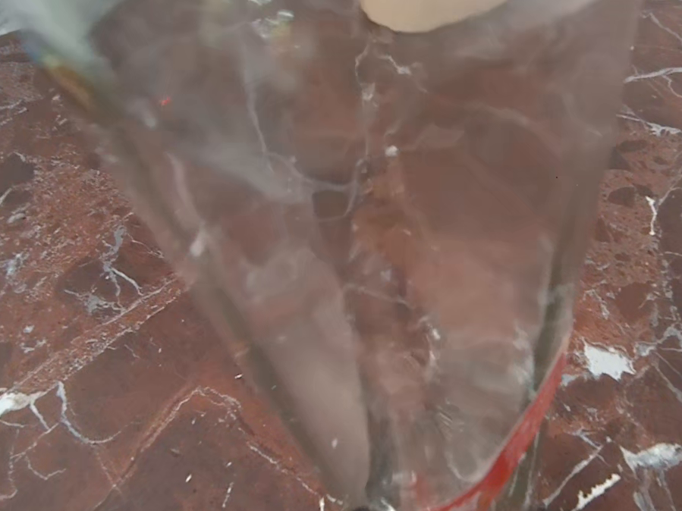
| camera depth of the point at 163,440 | 0.235 m. |
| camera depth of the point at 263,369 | 0.249 m. |
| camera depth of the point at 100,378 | 0.263 m. |
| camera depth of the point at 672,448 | 0.178 m. |
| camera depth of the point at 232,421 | 0.232 m. |
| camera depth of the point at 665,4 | 0.373 m. |
